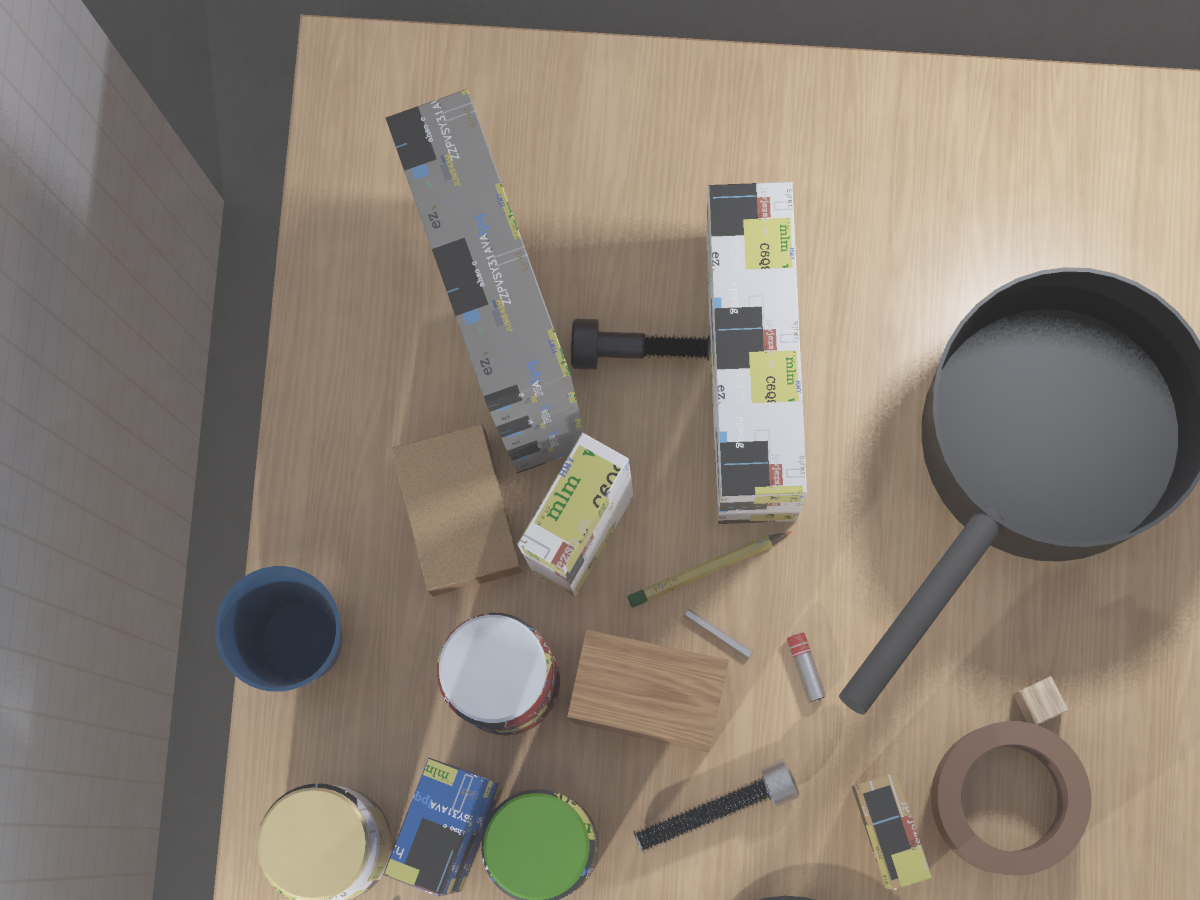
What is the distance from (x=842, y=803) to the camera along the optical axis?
178.1 centimetres

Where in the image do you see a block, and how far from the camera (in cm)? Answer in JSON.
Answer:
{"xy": [1040, 701], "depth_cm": 175.3}

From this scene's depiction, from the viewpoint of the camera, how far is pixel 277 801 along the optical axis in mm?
1679

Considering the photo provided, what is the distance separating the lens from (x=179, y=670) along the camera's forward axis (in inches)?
96.72

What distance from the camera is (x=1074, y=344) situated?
1.825 metres

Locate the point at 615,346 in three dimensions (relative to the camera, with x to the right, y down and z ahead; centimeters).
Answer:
(1.2, -7.7, 181.2)

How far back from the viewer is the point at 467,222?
61.33 inches

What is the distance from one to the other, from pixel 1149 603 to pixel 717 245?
1.396ft

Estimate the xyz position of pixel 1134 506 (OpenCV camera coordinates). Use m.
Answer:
(0.397, 0.042, 1.804)

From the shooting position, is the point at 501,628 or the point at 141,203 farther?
the point at 141,203

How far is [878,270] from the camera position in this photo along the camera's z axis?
6.048 ft

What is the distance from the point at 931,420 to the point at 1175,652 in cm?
26.2

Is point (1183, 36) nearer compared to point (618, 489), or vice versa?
point (618, 489)

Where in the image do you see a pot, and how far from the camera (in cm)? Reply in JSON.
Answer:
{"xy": [1051, 434], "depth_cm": 181.5}

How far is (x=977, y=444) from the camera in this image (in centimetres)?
181.6

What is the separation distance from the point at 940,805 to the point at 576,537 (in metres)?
0.337

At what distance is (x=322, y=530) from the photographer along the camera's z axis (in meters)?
1.826

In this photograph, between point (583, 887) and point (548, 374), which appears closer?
point (548, 374)

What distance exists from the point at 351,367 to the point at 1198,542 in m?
0.648
